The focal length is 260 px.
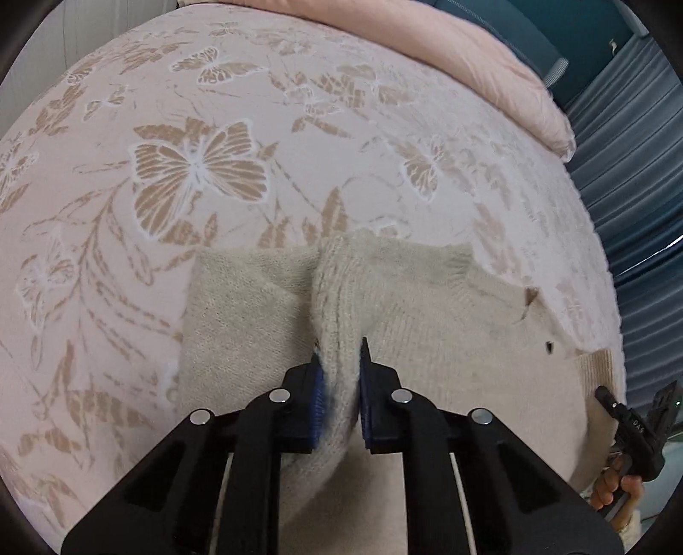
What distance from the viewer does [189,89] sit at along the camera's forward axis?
0.656 ft

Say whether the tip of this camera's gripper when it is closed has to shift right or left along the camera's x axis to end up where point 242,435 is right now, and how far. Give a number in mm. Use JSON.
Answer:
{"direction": "left", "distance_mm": 26}

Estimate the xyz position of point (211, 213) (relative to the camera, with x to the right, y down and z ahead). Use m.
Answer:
(-0.091, -0.045, 0.166)

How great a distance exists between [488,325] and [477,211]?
0.519 ft

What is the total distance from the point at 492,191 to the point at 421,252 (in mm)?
253

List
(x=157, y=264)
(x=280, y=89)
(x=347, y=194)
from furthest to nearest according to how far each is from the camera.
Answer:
(x=280, y=89)
(x=347, y=194)
(x=157, y=264)

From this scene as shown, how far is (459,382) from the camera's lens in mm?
180

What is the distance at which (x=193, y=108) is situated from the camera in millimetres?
192

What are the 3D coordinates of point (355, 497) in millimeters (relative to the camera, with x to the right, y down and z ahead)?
(9, 138, 122)

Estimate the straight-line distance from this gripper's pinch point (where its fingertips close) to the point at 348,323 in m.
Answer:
0.017

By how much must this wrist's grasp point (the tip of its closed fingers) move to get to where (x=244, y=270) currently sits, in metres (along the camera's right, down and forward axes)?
(-0.057, -0.039, 0.019)

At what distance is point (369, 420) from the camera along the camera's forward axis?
7.2cm

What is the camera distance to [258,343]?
0.137 meters

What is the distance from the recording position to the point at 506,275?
27.5 centimetres

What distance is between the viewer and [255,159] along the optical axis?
0.198 metres

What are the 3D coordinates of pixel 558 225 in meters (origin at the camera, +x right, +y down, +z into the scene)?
(0.539, -0.129, 0.477)

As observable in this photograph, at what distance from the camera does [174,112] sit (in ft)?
0.599

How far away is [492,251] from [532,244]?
0.490 feet

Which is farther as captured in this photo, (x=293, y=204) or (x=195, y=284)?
(x=293, y=204)

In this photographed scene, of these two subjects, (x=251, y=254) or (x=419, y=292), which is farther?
(x=419, y=292)

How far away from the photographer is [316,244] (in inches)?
7.11

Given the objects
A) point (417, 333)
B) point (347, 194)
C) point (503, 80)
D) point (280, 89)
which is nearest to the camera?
point (417, 333)

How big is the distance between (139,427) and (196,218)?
0.141 meters

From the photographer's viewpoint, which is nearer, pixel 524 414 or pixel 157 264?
pixel 157 264

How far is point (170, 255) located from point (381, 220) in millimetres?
170

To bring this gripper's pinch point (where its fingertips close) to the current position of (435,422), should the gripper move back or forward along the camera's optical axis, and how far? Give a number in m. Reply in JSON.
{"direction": "back", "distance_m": 0.067}

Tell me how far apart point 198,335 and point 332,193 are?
0.152 metres
